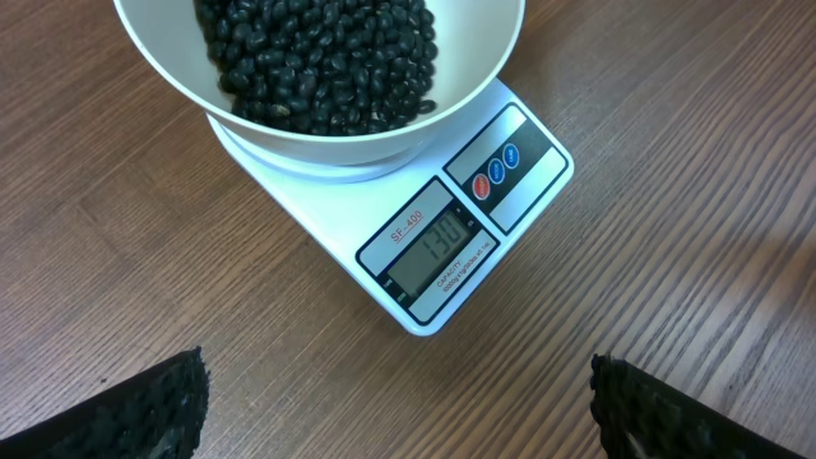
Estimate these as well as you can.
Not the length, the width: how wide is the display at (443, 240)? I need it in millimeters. roughly 22 mm
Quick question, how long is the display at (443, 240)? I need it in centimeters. Around 5 cm, longest side.
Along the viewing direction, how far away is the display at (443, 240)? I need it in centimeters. Somewhere near 24 cm.
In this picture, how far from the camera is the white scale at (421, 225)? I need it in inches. Somewhere near 9 in.
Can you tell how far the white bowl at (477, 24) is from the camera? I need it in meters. Depth: 0.21 m.
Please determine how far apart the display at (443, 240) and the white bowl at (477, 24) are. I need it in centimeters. About 12 cm apart.
